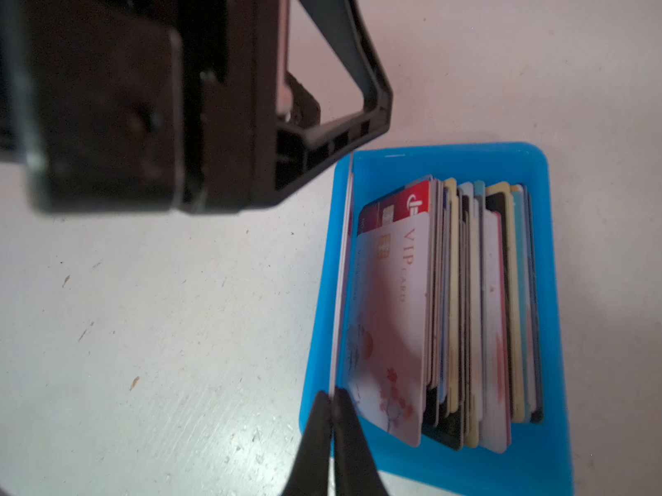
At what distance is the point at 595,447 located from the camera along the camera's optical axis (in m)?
0.121

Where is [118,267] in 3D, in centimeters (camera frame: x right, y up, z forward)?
(-17.5, -1.5, 22.7)

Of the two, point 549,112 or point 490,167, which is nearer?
point 490,167

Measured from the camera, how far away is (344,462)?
2.51 inches

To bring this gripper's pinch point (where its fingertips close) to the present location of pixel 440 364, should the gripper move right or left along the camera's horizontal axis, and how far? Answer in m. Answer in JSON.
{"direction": "right", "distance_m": 0.043}

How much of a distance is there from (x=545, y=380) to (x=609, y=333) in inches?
2.41

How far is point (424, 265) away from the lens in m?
0.110

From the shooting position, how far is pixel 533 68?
0.178 meters

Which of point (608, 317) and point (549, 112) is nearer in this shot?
point (608, 317)

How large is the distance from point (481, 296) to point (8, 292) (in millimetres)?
394

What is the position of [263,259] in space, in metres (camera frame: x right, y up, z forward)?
(-0.047, -0.007, 0.191)

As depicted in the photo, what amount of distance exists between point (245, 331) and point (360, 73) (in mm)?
151

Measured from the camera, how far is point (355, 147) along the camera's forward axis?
94 millimetres

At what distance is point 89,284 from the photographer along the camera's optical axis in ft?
0.758

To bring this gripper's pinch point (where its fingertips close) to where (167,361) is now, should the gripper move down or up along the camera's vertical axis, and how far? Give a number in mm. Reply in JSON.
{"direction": "down", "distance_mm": 23}

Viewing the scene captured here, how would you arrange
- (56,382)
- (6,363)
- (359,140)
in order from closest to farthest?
(359,140), (56,382), (6,363)

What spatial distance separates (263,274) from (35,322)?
8.65 inches

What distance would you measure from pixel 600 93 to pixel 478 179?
10.6 centimetres

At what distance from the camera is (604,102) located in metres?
0.160

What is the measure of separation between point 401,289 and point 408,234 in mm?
23

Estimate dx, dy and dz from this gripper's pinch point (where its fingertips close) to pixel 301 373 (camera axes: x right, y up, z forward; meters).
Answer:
(-0.015, -0.018, 0.067)

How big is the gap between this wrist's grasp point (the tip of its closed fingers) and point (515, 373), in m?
0.071

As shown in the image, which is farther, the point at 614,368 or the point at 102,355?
the point at 102,355

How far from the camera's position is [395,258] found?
0.121 metres

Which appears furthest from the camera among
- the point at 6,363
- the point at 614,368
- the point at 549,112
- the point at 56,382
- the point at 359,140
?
the point at 6,363

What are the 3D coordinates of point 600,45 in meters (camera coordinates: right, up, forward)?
(0.163, 0.114, 0.170)

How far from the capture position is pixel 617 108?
157 mm
